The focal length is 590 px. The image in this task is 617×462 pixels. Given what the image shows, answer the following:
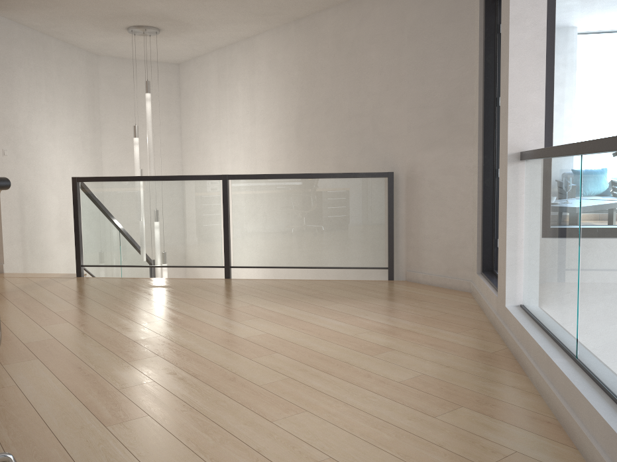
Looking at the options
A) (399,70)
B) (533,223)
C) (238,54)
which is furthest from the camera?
(238,54)

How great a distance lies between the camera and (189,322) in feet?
13.1

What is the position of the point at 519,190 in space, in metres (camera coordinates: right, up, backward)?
(1.22, 0.23, -3.39)

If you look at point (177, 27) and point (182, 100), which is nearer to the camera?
point (177, 27)

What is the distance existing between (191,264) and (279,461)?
12.7ft

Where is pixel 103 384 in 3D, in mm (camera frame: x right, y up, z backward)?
(-978, -736, -2806)

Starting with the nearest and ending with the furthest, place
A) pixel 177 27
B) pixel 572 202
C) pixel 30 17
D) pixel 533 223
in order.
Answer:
pixel 572 202 < pixel 533 223 < pixel 30 17 < pixel 177 27

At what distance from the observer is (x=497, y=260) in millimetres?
4497

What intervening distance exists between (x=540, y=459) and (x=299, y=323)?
207cm

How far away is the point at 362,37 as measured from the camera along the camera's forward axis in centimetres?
567

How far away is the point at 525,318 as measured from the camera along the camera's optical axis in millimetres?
3167

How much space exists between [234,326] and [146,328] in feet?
1.88

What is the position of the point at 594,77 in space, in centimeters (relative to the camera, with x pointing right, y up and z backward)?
(167, 90, -343)

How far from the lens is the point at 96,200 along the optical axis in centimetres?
579

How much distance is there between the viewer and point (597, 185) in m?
2.19

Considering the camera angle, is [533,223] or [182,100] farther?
[182,100]

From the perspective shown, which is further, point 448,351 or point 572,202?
point 448,351

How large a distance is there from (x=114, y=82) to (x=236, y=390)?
6.76 meters

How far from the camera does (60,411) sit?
2493 mm

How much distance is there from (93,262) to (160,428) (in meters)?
3.90

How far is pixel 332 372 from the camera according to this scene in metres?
2.94

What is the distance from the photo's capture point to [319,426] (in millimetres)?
2314

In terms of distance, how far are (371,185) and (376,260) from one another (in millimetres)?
697
